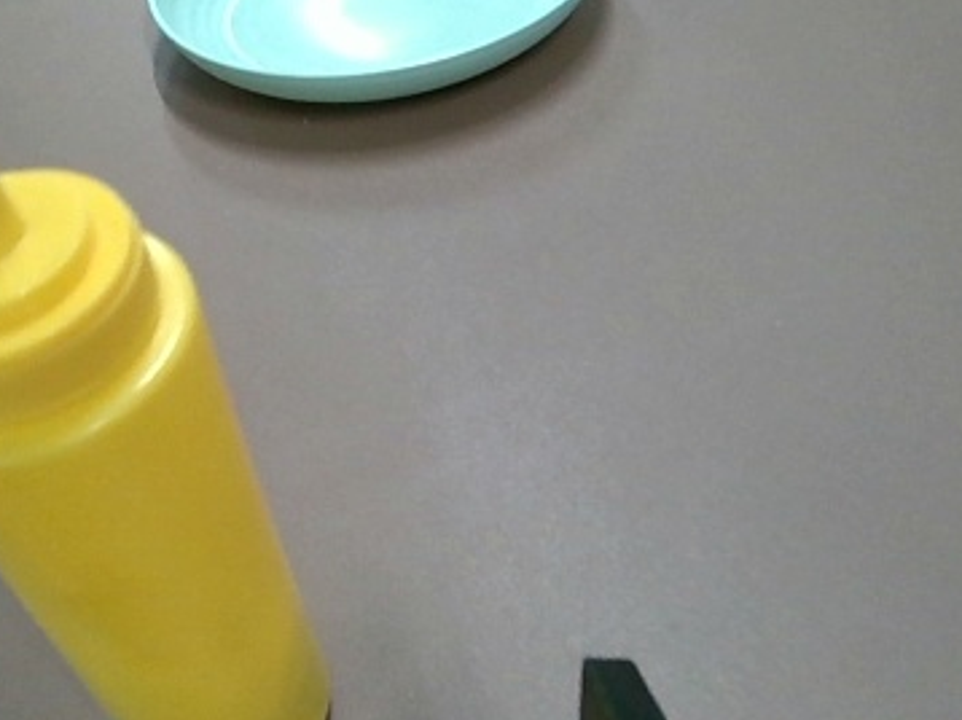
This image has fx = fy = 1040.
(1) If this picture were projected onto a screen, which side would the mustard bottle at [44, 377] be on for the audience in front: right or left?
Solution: left
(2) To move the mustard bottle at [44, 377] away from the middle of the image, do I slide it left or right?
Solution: left
